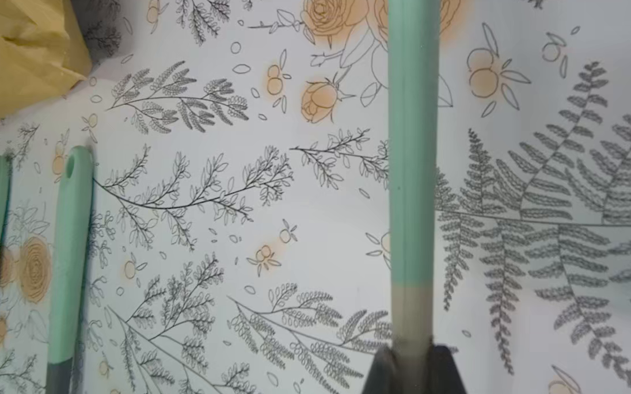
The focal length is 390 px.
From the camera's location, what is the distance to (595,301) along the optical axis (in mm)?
109

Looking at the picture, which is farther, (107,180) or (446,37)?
(107,180)

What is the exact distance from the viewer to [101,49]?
262 mm

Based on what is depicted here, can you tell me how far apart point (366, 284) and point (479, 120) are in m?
0.07

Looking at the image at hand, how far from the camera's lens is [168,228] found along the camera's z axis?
0.743 feet

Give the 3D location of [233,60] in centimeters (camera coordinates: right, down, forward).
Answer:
(-3.9, -6.3, 19.9)

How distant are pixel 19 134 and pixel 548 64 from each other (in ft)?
1.12

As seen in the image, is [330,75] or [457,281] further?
[330,75]

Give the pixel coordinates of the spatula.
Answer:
(411, 97)

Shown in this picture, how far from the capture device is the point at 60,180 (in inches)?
10.47

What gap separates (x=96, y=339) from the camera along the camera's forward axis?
0.26m

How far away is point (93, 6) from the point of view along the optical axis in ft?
0.87

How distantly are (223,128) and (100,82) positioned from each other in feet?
0.35

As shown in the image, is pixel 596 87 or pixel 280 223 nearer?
pixel 596 87

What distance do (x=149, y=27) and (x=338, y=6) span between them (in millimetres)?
126

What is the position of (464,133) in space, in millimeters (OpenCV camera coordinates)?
(54, -21, 131)

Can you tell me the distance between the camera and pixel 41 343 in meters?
0.30

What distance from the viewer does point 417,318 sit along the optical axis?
0.08 meters
